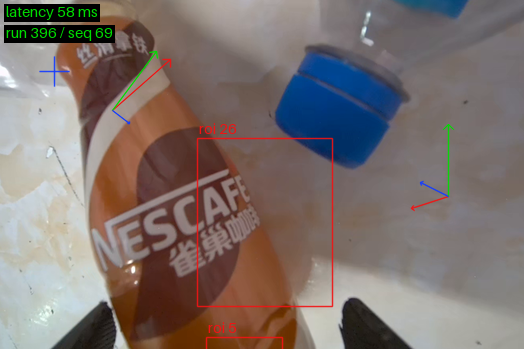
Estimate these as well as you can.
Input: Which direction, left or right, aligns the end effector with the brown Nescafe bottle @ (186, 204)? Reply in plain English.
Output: left
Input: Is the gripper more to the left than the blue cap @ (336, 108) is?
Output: Yes
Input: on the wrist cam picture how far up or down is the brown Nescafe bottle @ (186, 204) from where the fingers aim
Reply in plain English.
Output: A correction of 4.3 cm up.
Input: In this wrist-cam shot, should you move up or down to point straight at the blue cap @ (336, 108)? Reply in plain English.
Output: Go up to aim at the blue cap @ (336, 108).
